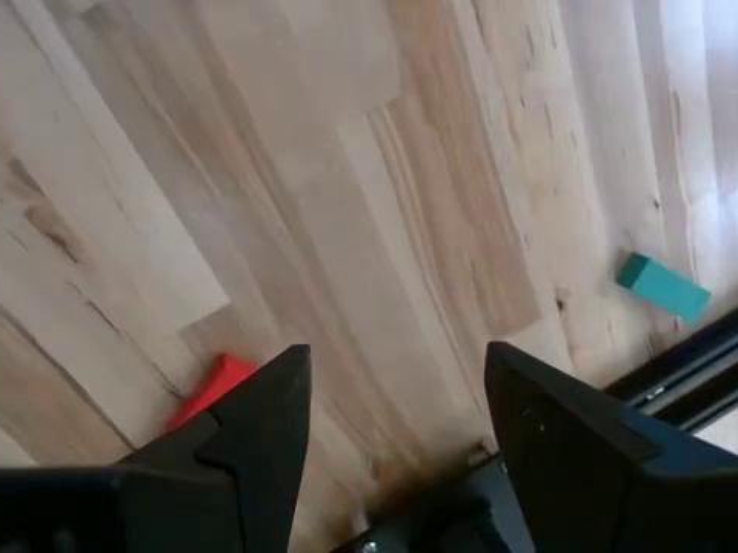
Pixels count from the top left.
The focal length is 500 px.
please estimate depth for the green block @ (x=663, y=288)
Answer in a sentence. Looking through the camera, the green block @ (x=663, y=288) is about 34.9 centimetres away.
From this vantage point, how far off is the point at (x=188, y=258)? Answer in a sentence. The distance between the lens and the point at (x=188, y=258) is 25.0 centimetres.
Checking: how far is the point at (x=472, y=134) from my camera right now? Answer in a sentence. From the lens, the point at (x=472, y=134) is about 27.6 centimetres away.
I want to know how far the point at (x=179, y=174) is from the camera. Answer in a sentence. Along the camera's viewing axis, the point at (x=179, y=174) is 23.5 centimetres out.
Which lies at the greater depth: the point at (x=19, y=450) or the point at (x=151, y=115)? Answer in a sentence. Between the point at (x=151, y=115) and the point at (x=19, y=450), the one that lies farther from the camera is the point at (x=19, y=450).
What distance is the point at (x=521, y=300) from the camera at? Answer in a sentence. The z-distance from the camera to the point at (x=521, y=300) is 33.0 centimetres.
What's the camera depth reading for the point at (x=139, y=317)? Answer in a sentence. The distance between the lens and the point at (x=139, y=317) is 25.2 centimetres.
